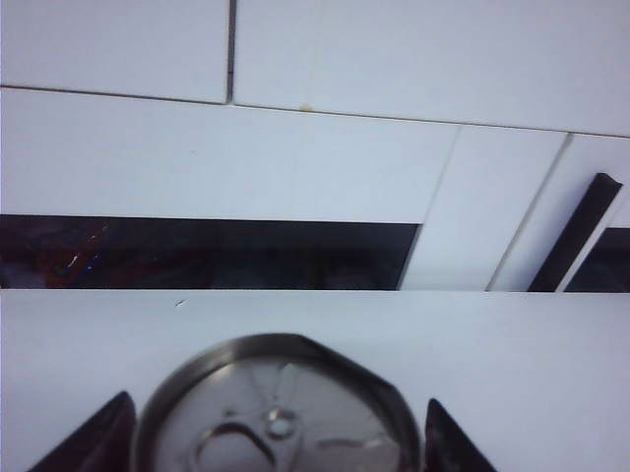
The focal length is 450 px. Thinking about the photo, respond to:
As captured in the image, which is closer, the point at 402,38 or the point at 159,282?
the point at 402,38

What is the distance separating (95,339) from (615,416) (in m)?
0.282

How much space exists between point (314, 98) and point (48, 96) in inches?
4.83

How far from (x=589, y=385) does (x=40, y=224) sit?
32.1 centimetres

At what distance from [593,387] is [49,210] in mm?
319

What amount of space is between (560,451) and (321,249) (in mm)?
166

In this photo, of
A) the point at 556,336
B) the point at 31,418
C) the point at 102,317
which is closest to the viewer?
the point at 31,418

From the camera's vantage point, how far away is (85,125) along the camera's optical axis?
0.710 ft

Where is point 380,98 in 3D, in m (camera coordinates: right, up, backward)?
(0.031, 0.069, -0.229)

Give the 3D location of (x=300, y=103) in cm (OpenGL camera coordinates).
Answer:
(-1.0, 6.6, -22.4)

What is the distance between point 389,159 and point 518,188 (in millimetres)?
90

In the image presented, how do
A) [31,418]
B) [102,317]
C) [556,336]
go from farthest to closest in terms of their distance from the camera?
[556,336]
[102,317]
[31,418]

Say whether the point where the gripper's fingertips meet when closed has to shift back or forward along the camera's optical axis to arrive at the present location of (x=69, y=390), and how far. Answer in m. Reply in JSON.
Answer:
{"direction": "forward", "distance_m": 0.113}

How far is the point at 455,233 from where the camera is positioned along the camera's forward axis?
0.970ft

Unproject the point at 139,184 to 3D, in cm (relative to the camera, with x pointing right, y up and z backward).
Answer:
(-9.6, 2.7, -23.9)

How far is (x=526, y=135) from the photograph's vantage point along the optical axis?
10.10 inches

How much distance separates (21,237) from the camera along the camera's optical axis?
0.247 meters

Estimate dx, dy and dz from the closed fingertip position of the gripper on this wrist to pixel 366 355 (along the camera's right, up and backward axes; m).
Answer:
(0.035, -0.031, -0.157)

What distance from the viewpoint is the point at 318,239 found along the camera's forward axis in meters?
0.281

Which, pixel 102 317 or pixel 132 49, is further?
pixel 102 317

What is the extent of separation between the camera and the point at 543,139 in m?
0.260

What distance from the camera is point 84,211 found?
0.245 meters

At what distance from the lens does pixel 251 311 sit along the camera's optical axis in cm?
26.6

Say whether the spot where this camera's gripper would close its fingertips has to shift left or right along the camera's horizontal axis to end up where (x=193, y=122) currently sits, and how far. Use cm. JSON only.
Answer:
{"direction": "left", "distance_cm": 5.4}

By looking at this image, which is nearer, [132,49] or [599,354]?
[132,49]

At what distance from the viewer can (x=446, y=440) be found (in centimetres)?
7.5

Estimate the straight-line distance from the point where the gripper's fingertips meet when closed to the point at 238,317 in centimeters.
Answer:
17.0
